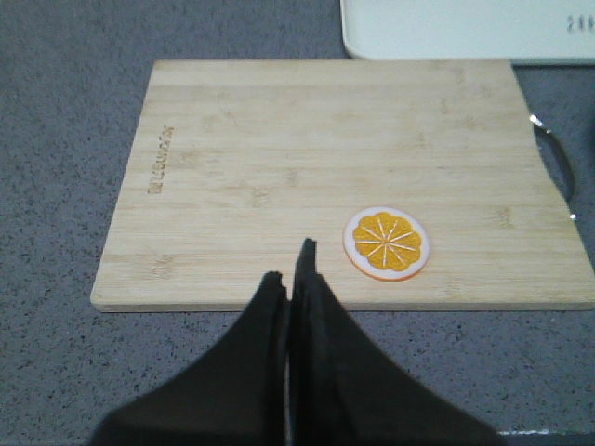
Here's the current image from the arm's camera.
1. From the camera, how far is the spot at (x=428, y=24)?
About 49 centimeters
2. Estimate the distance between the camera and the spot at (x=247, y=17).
About 51 centimeters
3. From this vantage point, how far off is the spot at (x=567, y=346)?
About 29 centimeters
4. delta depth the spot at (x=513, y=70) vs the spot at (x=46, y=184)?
About 8 centimeters
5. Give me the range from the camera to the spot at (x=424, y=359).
About 28 centimeters
